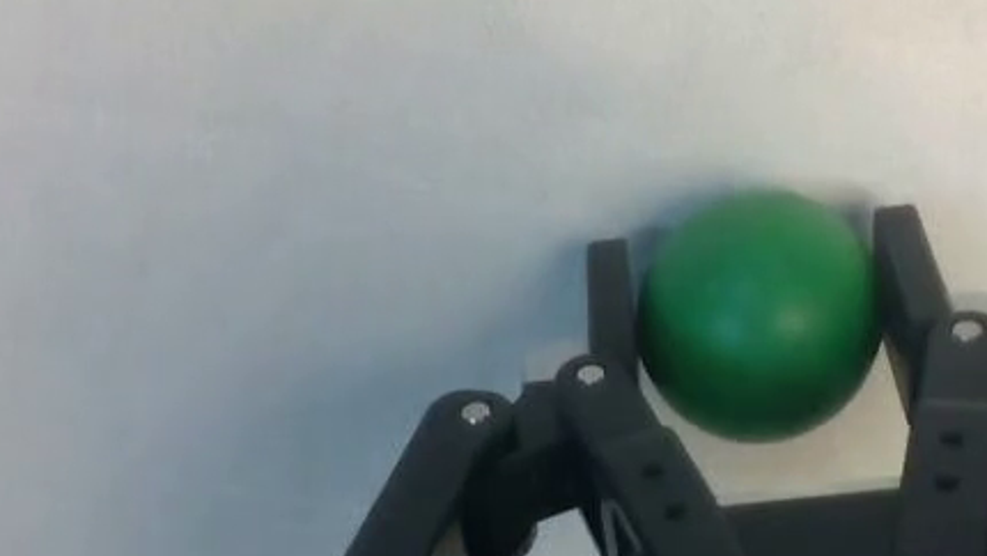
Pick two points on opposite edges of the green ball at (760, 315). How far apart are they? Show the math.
Real span: about 4.4 cm
Edge pixels: (760, 189), (760, 439)
Span in the image = 439 - 189 = 250 px
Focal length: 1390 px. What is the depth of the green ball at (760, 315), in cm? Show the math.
Depth = focal length * real span / span in the image = 1390 * 4.4 / 250 = 24.5 cm
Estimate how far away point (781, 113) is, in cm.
24.7
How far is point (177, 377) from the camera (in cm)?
27.8
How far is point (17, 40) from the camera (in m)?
0.24
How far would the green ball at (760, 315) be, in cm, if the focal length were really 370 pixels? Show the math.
Depth = focal length * real span / span in the image = 370 * 4.4 / 250 = 6.5 cm
